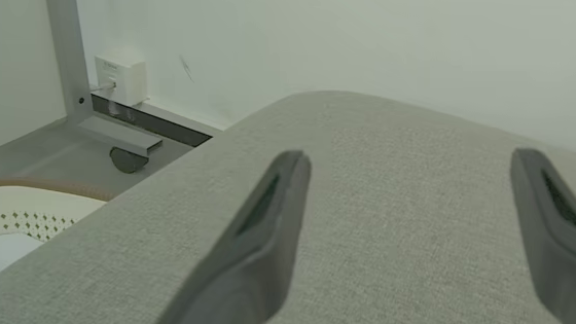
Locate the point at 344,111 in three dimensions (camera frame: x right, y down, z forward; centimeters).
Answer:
(5.2, -4.8, 48.9)

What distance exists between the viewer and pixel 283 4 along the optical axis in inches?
31.99

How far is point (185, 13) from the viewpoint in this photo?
92.1cm

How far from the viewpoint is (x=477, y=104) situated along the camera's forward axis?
2.376 feet

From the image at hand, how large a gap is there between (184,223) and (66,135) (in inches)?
28.76

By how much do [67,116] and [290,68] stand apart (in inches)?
15.89

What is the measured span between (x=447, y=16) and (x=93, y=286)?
1.856 feet

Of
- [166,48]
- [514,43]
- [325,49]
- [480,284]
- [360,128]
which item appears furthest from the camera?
[166,48]

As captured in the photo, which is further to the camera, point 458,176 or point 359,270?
point 458,176

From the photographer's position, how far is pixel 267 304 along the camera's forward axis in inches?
3.40

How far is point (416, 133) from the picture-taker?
0.445 m

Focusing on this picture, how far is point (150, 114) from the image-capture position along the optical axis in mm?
1068

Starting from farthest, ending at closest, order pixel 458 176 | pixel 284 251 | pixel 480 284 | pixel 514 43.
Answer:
1. pixel 514 43
2. pixel 458 176
3. pixel 480 284
4. pixel 284 251

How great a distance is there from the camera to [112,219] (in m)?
0.358

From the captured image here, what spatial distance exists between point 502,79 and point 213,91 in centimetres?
53.0

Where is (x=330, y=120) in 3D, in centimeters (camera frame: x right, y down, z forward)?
(3.8, -3.8, 47.2)

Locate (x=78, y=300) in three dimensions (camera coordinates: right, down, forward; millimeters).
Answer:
(-104, 69, 298)

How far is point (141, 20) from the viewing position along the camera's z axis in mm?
981

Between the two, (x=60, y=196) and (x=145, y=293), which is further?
(x=60, y=196)

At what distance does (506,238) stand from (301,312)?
0.455 ft

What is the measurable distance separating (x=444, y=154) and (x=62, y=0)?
2.289 ft

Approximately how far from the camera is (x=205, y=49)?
941 mm
